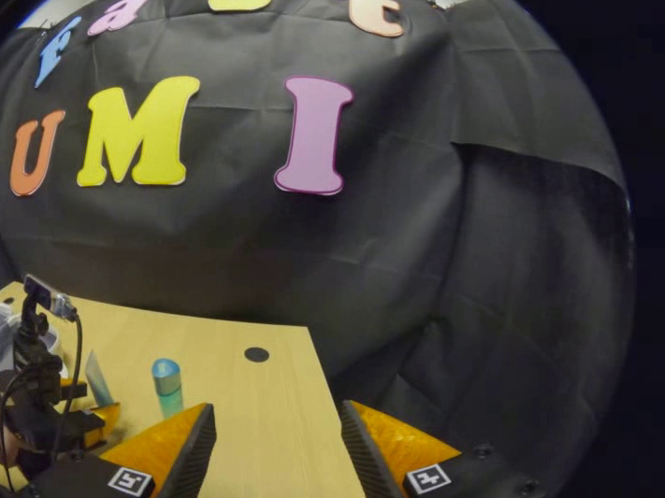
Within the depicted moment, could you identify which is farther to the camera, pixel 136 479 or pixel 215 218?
pixel 215 218

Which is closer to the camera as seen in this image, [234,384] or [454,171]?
[234,384]

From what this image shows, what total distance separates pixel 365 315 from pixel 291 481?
22.88 inches

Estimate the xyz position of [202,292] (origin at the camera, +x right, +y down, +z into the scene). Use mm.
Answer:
(-333, 122, 734)

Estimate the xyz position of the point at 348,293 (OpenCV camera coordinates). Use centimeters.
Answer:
(4.5, 13.4, 82.3)

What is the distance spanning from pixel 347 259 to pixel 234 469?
0.610m

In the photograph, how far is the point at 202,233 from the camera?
0.696m

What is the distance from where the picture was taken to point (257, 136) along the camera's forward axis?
0.673 metres

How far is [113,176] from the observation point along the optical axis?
618 mm

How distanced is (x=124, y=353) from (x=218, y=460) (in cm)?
35.4

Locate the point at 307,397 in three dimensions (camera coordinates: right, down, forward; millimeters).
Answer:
(-39, 322, 527)

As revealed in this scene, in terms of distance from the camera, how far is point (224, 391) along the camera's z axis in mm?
486

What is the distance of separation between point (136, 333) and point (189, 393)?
0.266 m

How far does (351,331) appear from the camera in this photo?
0.856 meters

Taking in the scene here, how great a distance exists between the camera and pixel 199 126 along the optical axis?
641mm

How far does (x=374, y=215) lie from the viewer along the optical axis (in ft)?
2.606

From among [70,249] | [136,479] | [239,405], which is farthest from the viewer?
[70,249]

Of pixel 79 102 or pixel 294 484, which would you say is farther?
pixel 79 102

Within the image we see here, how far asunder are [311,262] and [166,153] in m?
0.481

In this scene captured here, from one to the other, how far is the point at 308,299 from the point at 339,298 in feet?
0.278

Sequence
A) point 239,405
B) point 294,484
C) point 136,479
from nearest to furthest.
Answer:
1. point 136,479
2. point 294,484
3. point 239,405

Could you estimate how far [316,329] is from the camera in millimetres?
828

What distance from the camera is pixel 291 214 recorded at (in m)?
0.740
